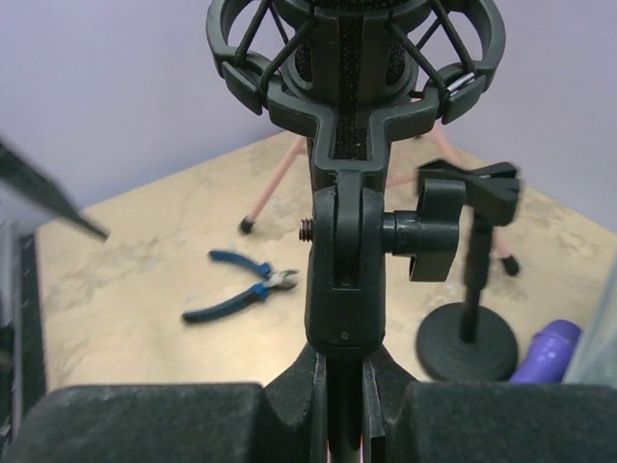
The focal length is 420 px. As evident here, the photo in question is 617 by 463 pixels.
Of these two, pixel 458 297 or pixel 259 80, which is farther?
pixel 458 297

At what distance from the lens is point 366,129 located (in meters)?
0.112

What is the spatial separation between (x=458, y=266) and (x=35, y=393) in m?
0.531

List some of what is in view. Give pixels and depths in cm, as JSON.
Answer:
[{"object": "pole", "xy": [348, 387], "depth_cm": 10.0}, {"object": "blue-handled pliers", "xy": [246, 297], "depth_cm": 53.7}]

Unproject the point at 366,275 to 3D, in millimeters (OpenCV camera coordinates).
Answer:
(13, 10, 90)

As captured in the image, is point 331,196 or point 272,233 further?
point 272,233

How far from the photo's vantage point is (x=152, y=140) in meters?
0.811

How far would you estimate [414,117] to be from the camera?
0.116 metres

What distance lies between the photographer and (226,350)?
0.501 metres

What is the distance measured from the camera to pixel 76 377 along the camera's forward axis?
0.513 metres

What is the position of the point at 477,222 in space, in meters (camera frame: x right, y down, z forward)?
(0.134, -0.007, 0.319)

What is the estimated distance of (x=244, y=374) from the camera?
47.2cm

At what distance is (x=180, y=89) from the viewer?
2.587 ft

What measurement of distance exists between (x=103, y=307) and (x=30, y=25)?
1.397 ft

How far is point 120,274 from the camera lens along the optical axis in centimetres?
63.9

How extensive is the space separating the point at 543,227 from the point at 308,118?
0.557 meters

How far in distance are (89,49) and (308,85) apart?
27.98 inches

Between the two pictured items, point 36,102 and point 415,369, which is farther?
point 36,102
